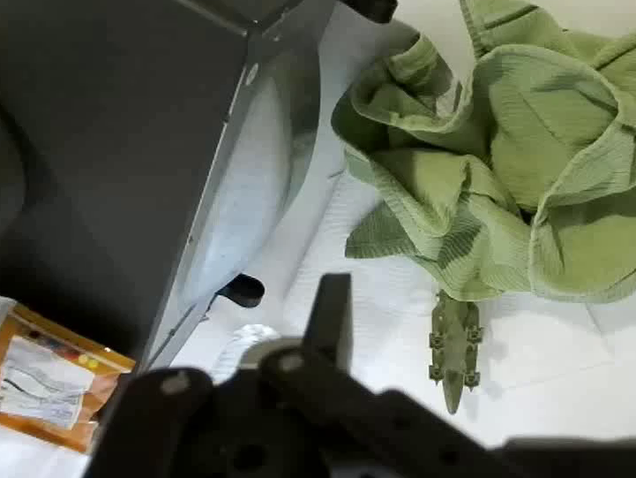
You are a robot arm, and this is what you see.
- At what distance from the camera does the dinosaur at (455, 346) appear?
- The depth of the dinosaur at (455, 346) is 0.605 meters.
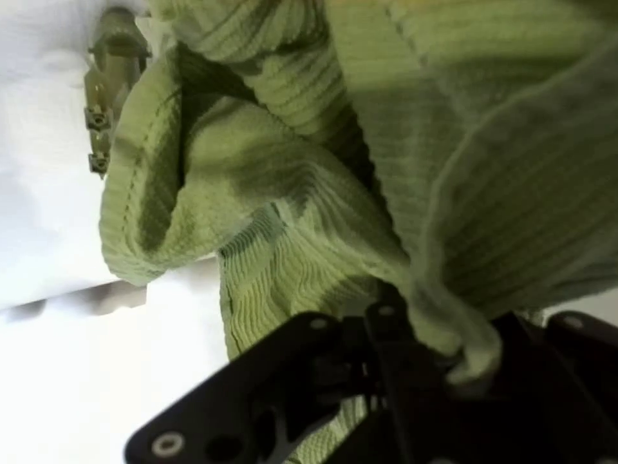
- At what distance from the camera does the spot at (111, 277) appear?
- The depth of the spot at (111, 277) is 0.543 meters.
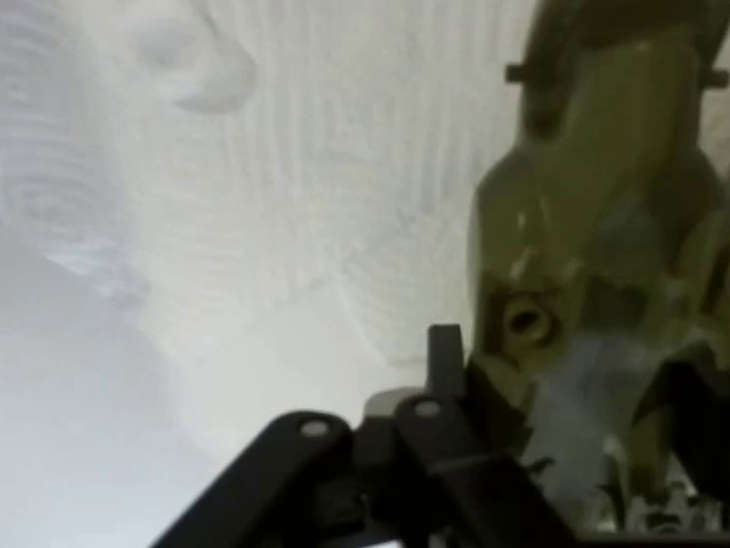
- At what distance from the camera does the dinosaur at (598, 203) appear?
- The depth of the dinosaur at (598, 203) is 0.124 meters.
